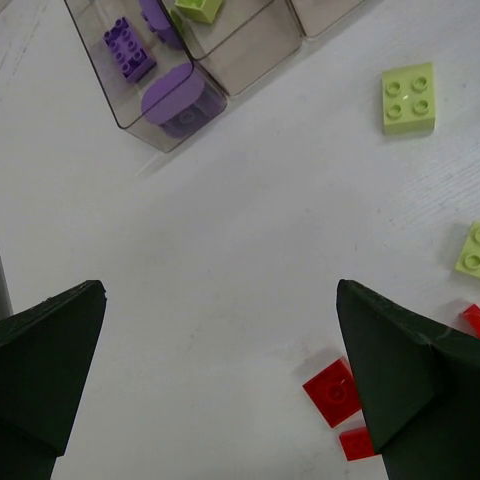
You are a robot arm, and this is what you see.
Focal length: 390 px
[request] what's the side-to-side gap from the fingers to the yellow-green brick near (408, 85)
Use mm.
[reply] right by 124
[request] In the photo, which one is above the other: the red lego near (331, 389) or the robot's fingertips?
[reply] the robot's fingertips
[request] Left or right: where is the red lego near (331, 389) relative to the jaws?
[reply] right
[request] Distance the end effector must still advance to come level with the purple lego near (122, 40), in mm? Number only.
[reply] 306
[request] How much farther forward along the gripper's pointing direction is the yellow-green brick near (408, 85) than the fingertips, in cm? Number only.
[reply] 16.4
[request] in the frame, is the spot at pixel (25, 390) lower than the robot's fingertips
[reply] yes
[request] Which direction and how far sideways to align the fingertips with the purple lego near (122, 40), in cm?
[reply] left by 9.9
